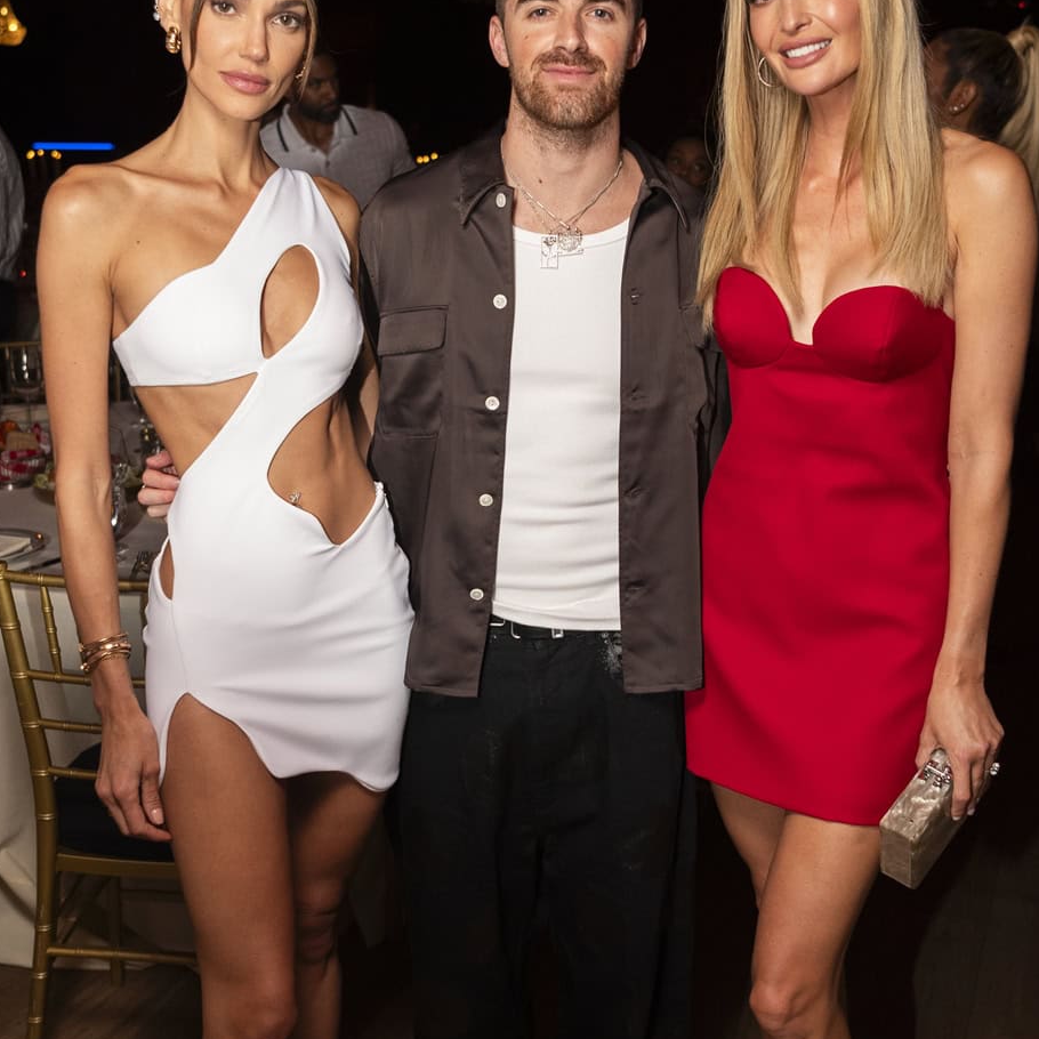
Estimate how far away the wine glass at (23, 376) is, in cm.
398.8
